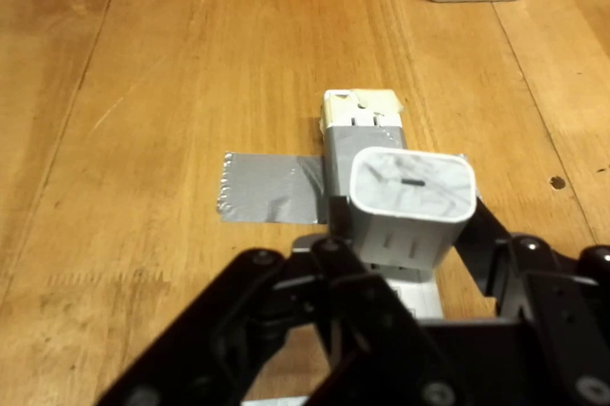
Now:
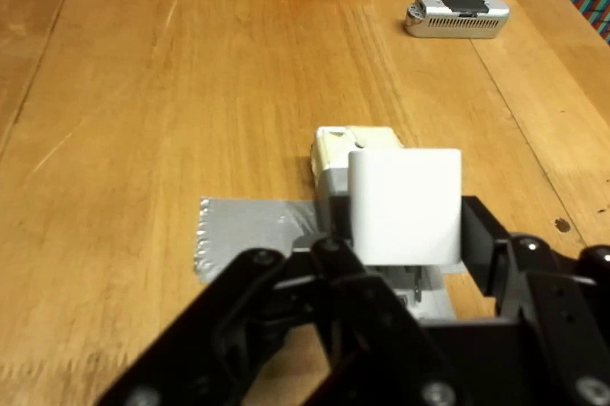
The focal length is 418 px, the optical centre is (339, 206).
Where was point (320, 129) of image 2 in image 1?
[327, 92]
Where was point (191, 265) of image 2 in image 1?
[215, 206]
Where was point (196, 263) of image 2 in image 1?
[218, 205]
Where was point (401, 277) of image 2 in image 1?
hidden
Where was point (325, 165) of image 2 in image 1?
[328, 124]
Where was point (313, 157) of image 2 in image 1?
[321, 117]
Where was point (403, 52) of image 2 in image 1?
[421, 17]
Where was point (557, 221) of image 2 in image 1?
[553, 179]
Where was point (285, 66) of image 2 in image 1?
[307, 35]
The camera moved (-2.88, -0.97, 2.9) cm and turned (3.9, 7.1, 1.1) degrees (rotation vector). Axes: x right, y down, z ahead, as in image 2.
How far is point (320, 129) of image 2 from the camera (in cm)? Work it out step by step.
Match in image 1: (327, 92)
Lens distortion: small
With the camera's turn undone = (327, 92) rotated by (-3.9, -7.1, -1.1) degrees = (273, 122)
Shift in x = 273 − 320 = -47 px
Pixels from centre = 273 − 339 = -66 px
Depth = (focal length × move right − pixels from centre × move ahead) / shift = (418 × (-2.88) − (-66) × 2.9) / (-47) = (-1203.84 − (-191.4)) / (-47) = -1012.44 / (-47) = 21.5 cm
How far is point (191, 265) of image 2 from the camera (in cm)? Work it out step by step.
Match in image 1: (215, 206)
Lens distortion: small
With the camera's turn undone = (215, 206) rotated by (-3.9, -7.1, -1.1) degrees = (156, 238)
Shift in x = 156 − 191 = -35 px
Pixels from centre = 156 − 339 = -183 px
Depth = (focal length × move right − pixels from centre × move ahead) / shift = (418 × (-2.88) − (-183) × 2.9) / (-35) = (-1203.84 − (-530.7)) / (-35) = -673.14 / (-35) = 19.2 cm
